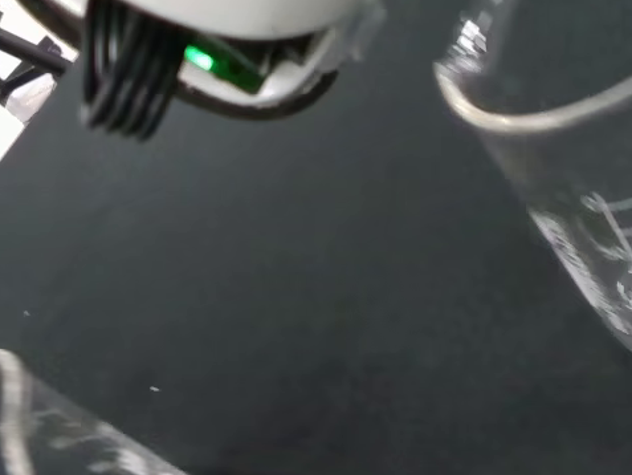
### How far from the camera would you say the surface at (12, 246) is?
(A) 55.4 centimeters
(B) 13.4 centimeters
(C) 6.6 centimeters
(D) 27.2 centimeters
(A)

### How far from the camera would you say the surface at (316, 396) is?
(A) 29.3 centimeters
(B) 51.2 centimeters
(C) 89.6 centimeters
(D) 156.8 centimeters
(A)

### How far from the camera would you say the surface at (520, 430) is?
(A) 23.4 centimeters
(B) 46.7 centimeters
(A)

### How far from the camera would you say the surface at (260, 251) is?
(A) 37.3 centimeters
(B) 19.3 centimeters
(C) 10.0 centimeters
(A)

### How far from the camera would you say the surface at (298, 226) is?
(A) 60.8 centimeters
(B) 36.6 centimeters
(B)

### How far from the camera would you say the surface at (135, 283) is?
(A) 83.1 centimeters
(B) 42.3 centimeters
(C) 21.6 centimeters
(B)

